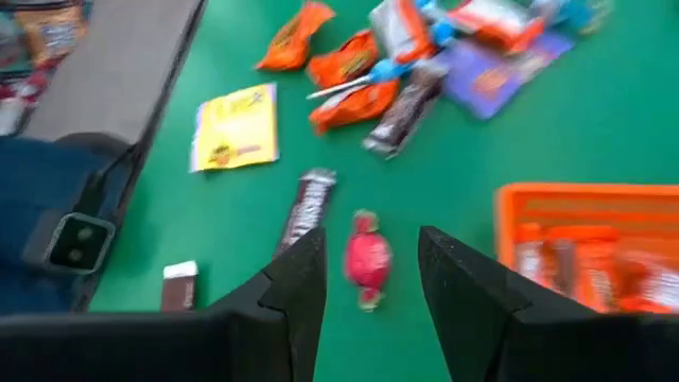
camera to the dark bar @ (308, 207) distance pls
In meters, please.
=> 0.267
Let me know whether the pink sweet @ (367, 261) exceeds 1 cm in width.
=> Yes
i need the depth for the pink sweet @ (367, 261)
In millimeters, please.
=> 230
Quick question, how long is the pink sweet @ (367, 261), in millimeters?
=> 70
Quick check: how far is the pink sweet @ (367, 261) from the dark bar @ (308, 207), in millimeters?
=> 66
